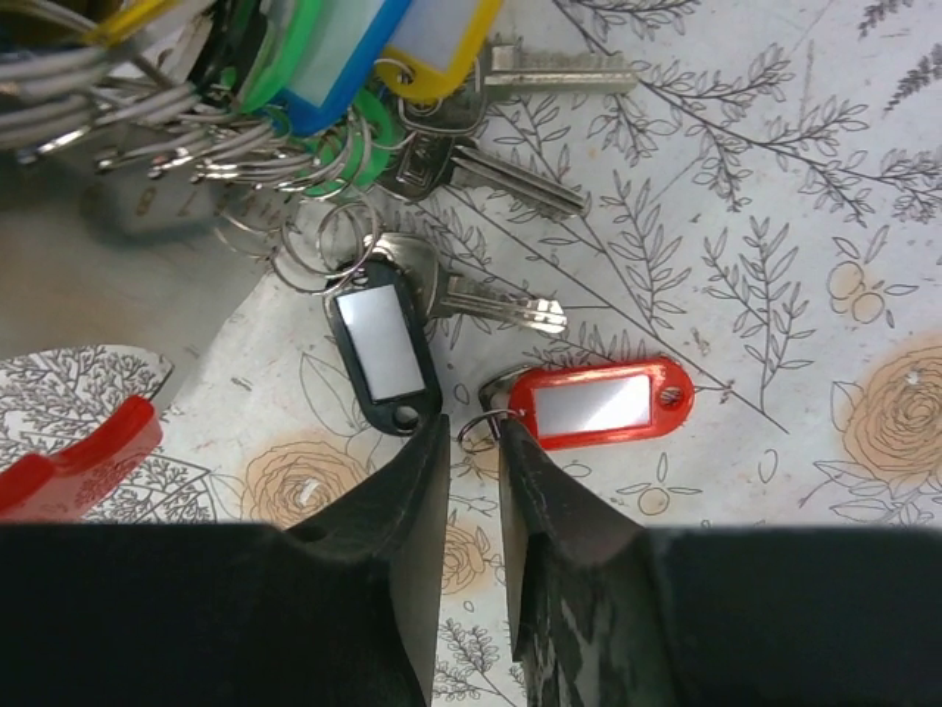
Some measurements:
1. Is this statement true or false: the silver key at (x=443, y=293) is not to the left of the red-tagged key at (x=590, y=405)?
false
2. If this image were shown on a transparent display and viewed from its front, is the silver key at (x=443, y=293) to the left or right of the red-tagged key at (x=590, y=405)?
left
